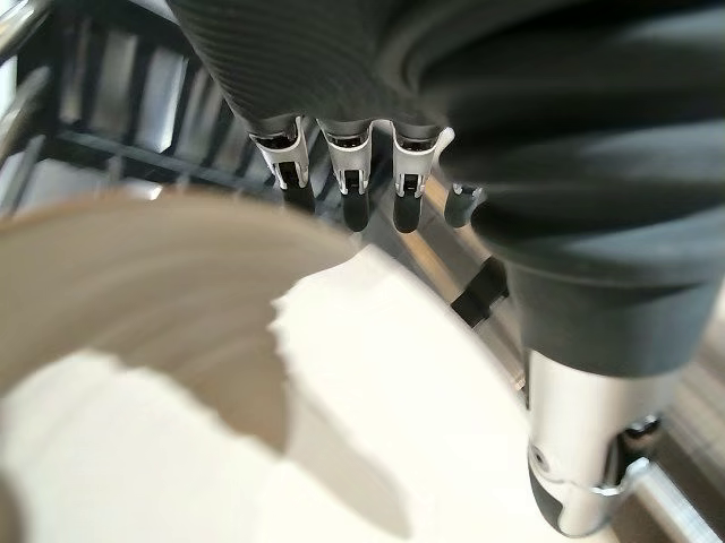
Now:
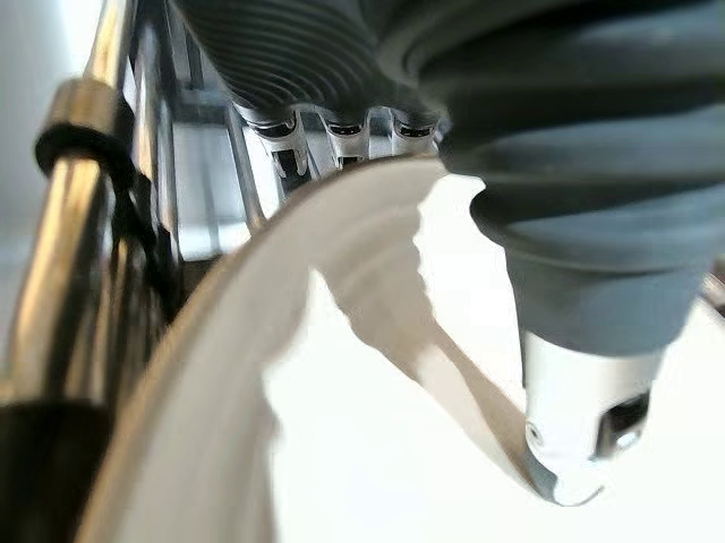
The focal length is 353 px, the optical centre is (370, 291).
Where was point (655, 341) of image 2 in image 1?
moved
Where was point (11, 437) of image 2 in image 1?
out of view
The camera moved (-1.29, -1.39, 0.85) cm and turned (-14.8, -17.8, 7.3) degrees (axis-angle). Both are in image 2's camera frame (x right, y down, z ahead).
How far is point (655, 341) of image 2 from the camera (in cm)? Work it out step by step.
Same point in image 1: it moved, so can't triangulate
Depth by eye ≈ 6.5 cm
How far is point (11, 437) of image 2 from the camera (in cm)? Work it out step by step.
Same point in image 1: out of view, so can't triangulate
Depth by eye ≈ 6.4 cm
